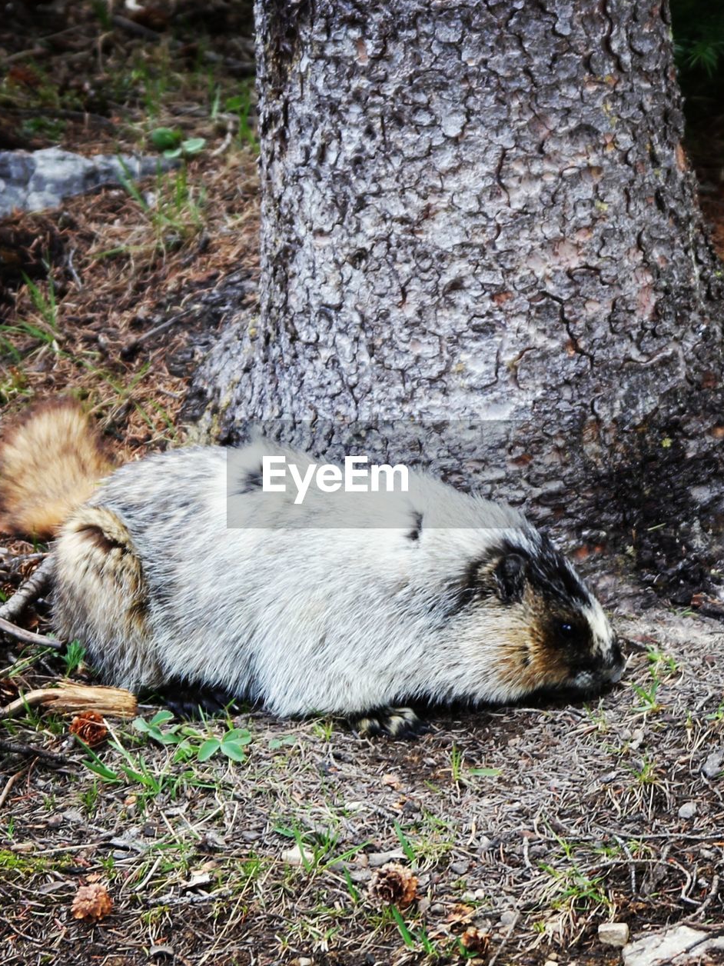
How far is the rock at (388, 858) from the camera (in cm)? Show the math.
Edge pixels: (368, 861), (405, 856)
Physical span ~ 11.1 cm
Apparent span = sqrt((405 - 368)**2 + (861 - 856)**2) = 37 px
Focal length ~ 1070 px
Depth = focal length * physical span / apparent span = 1070 * 11.1 / 37 = 321.0 cm
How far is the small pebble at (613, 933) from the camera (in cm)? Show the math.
Edge pixels: (597, 934), (629, 934)
Physical span ~ 8.3 cm
Apparent span = 629 - 597 = 32 px
Depth = focal length * physical span / apparent span = 1070 * 8.3 / 32 = 277.5 cm
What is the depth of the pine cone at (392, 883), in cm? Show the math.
Edge pixels: (372, 878), (416, 897)
Physical span ~ 13.1 cm
Apparent span = sqrt((416 - 372)**2 + (897 - 878)**2) = 48 px
Depth = focal length * physical span / apparent span = 1070 * 13.1 / 48 = 292.0 cm
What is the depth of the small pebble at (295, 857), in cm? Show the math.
Edge pixels: (280, 856), (313, 856)
Physical span ~ 9.8 cm
Apparent span = 313 - 280 = 33 px
Depth = focal length * physical span / apparent span = 1070 * 9.8 / 33 = 317.8 cm
